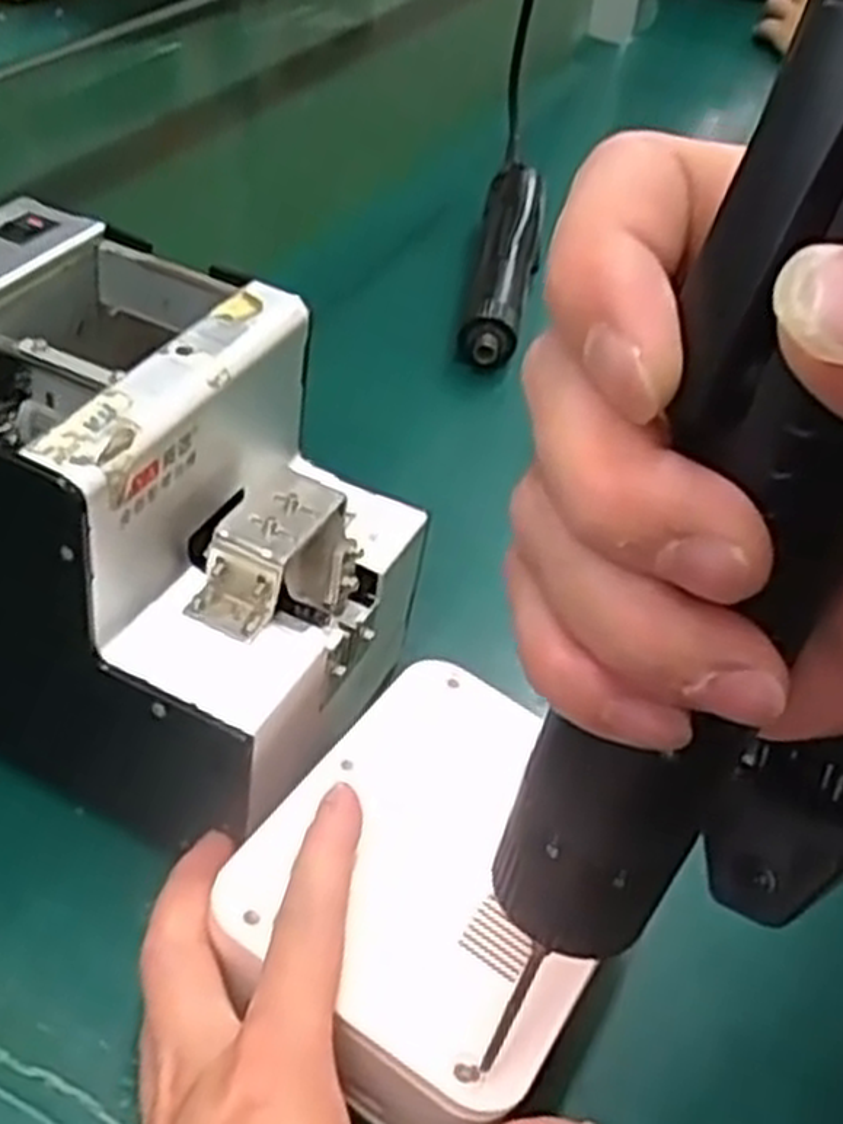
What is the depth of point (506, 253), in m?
0.67
